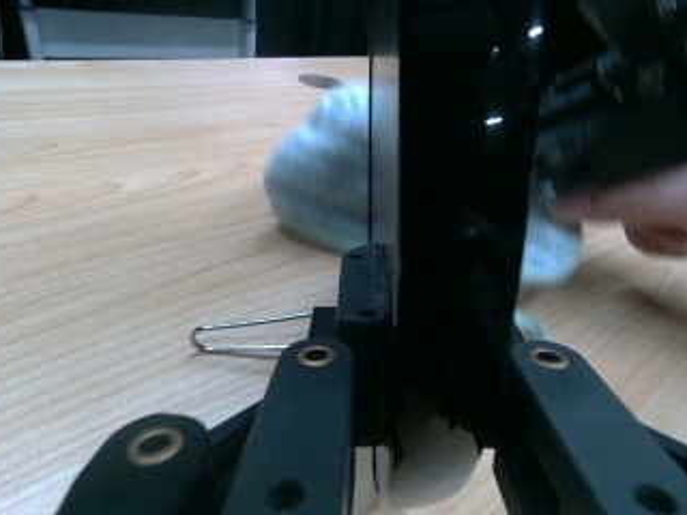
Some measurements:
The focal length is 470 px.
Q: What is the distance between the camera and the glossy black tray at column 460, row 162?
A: 2.2 inches
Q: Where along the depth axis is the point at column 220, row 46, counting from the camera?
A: 64.7 inches
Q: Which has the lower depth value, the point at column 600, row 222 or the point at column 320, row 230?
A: the point at column 600, row 222
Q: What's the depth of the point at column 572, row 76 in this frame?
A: 9.0 inches
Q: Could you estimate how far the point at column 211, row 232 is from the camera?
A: 10.1 inches
